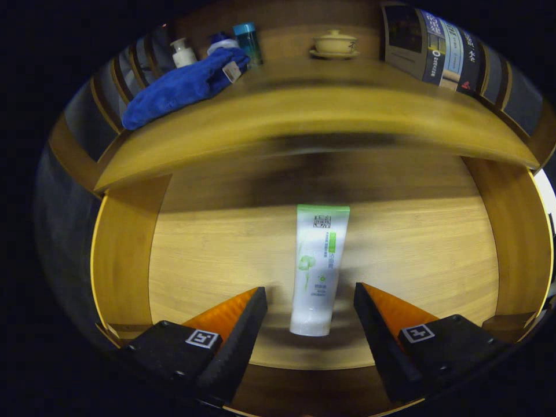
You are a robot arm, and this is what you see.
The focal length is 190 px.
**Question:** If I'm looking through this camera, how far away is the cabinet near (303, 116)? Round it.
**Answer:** 5 in

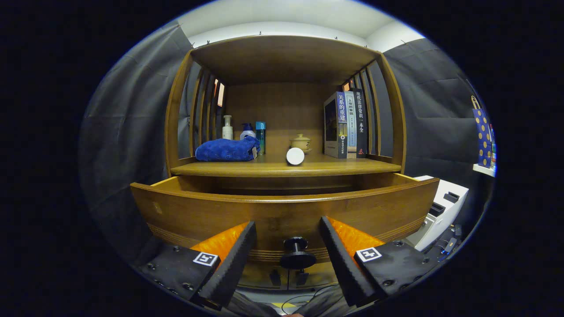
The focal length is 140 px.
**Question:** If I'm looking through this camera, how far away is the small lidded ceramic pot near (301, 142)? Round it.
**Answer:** 21 in

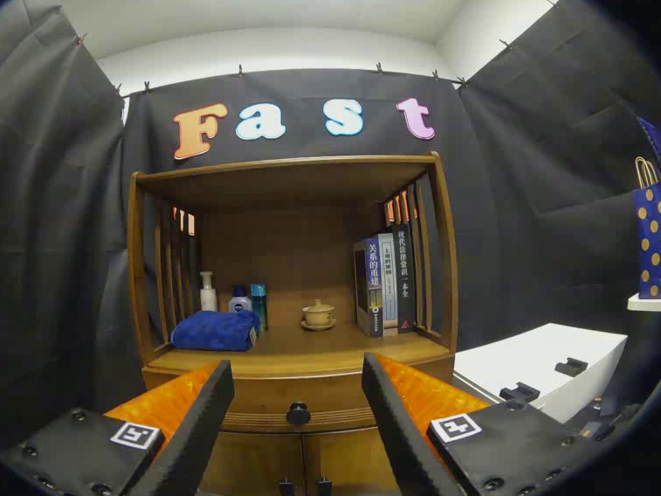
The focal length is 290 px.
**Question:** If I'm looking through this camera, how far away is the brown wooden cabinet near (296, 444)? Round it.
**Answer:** 17 in

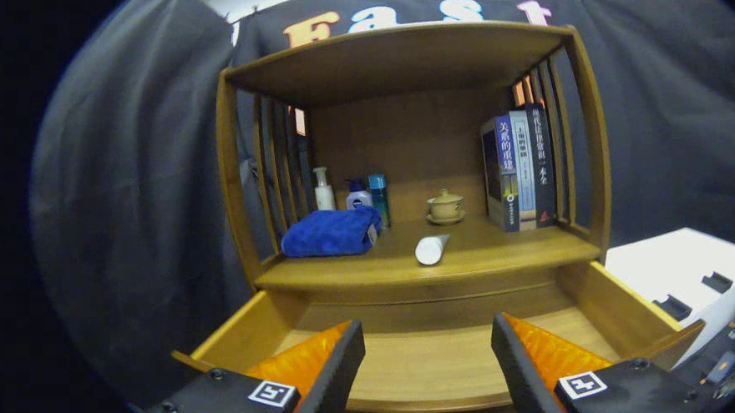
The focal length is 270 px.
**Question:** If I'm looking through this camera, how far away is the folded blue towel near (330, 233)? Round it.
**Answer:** 20 in

